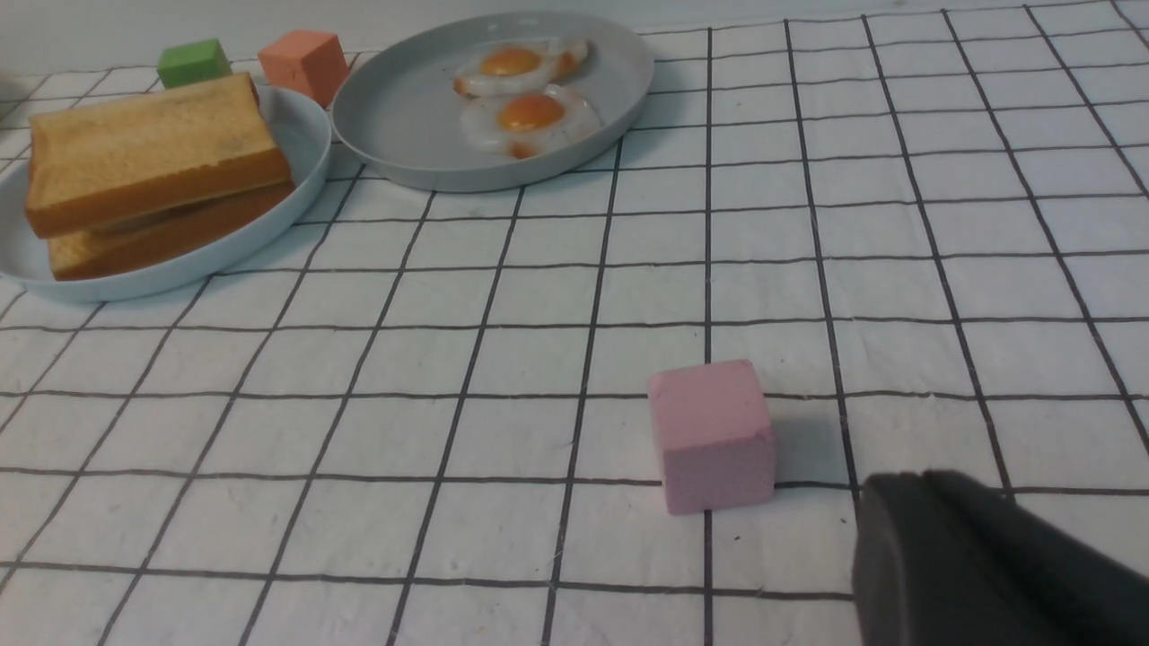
Is the pink block @ (707,402) closer to the camera than the fried egg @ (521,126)? Answer closer if so, farther if not.
Answer: closer
left or right: which way does the pink block @ (707,402) go to reach the fried egg?
Answer: left
In the image, should the fried egg move up or down to reach the pink block @ (707,402)?
Answer: down
Would the pink block @ (707,402) turn out narrow enough for fingers spreading to 0.8 in?
Answer: No
